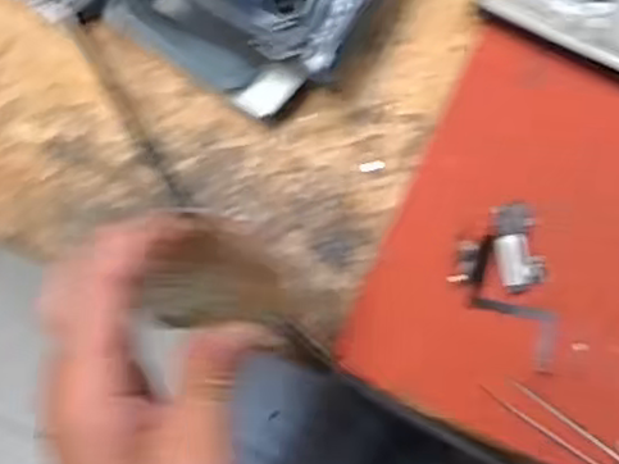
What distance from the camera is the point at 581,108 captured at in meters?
0.40

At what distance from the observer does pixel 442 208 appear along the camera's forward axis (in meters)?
0.39

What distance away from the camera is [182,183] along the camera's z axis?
0.41 m

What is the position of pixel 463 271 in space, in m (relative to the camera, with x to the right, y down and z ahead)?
(0.066, 0.017, 0.384)

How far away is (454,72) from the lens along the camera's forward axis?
41.6 cm

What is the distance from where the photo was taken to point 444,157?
398mm

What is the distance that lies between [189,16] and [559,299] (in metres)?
0.21

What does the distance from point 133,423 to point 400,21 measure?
227mm

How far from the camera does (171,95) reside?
1.385 ft

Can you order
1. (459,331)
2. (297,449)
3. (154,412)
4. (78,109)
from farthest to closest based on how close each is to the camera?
1. (297,449)
2. (78,109)
3. (459,331)
4. (154,412)

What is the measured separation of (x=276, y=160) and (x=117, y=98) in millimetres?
78

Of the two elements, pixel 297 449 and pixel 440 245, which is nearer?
pixel 440 245

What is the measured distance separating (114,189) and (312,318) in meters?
0.11

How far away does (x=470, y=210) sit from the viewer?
393 mm

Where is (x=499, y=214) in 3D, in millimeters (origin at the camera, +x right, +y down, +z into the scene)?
(83, -8, 391)

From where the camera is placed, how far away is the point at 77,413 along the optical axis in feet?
0.99

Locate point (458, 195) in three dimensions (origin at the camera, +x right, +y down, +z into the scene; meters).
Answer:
(0.065, -0.016, 0.394)

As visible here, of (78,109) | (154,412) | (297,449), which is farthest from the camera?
(297,449)

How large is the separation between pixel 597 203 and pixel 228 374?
7.17 inches

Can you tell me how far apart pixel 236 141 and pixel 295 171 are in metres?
0.03

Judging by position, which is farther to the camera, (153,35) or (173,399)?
(153,35)

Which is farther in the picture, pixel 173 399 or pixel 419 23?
pixel 419 23

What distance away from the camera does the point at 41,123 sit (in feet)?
1.40
